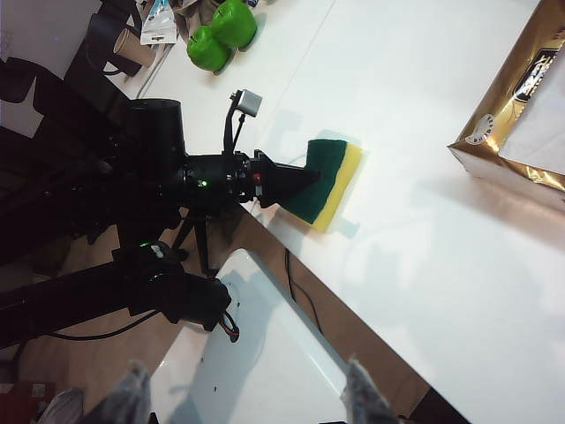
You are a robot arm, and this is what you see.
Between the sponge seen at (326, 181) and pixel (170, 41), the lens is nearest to the sponge seen at (326, 181).
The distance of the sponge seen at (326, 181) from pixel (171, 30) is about thirty-four inches.
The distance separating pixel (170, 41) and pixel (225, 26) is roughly eighteen inches.
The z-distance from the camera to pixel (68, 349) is one hundred twenty-five inches.
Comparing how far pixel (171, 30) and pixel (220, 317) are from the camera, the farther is pixel (171, 30).
